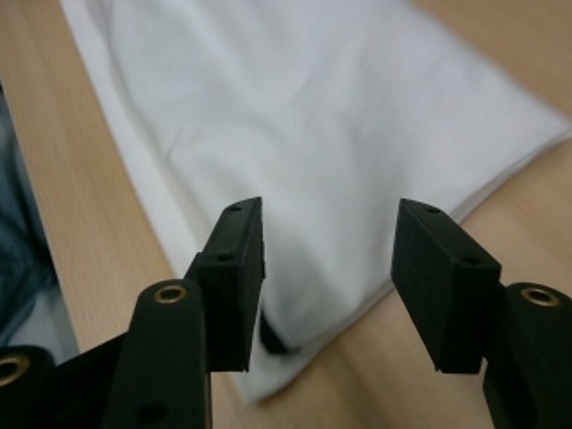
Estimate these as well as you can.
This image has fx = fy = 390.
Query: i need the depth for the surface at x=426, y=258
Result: 8.3 cm
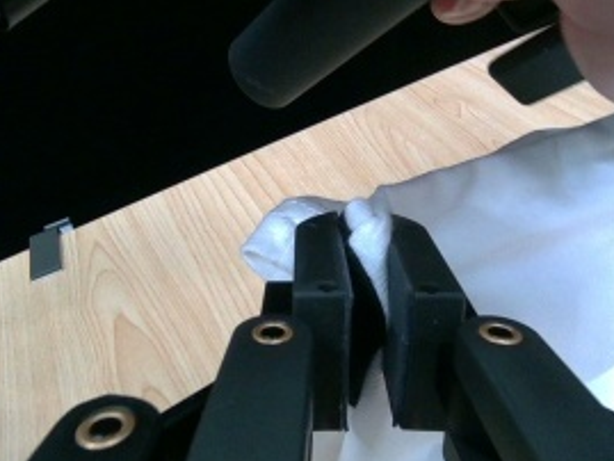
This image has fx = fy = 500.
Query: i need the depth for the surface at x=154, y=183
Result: 102.4 cm
